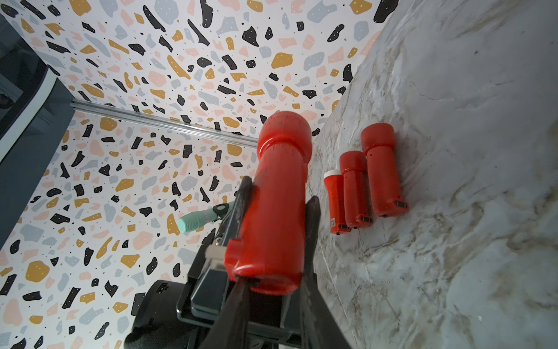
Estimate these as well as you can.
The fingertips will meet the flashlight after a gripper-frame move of 0.001 meters right, 0.027 meters up and 0.018 meters forward.
